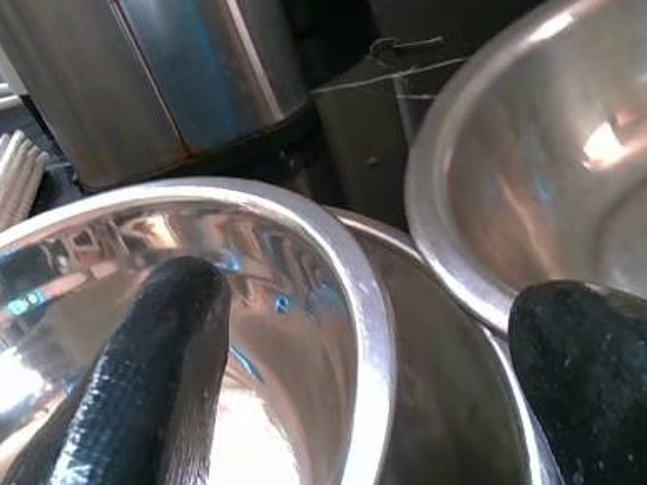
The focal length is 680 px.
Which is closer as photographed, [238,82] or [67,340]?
[67,340]

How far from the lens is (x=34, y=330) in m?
0.17

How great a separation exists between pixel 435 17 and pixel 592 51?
0.544ft

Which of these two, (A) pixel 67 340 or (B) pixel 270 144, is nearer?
(A) pixel 67 340

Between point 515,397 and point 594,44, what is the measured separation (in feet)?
0.35

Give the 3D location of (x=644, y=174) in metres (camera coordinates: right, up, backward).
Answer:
(0.082, 0.017, -0.179)

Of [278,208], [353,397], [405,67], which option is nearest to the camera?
[353,397]

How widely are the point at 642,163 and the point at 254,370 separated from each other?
11.3cm

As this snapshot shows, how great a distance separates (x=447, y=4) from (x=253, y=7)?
0.12 meters

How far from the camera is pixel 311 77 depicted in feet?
1.05

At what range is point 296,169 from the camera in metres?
0.27

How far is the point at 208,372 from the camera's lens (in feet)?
0.27

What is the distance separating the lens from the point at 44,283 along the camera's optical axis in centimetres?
17.2

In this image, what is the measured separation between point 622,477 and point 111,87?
0.752 ft

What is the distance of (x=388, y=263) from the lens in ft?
0.46

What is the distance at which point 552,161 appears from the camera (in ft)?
0.58

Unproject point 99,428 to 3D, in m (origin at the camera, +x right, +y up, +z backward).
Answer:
(-0.021, -0.017, -0.060)

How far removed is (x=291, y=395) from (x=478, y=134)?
0.246 ft

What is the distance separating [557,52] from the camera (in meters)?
0.18

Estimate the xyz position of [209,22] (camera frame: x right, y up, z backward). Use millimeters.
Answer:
(-42, 81, -250)

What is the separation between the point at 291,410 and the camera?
5.88 inches

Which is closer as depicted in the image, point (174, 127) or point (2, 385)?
point (2, 385)

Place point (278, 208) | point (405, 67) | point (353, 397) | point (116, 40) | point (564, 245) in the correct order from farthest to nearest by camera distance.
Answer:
point (405, 67), point (116, 40), point (564, 245), point (278, 208), point (353, 397)
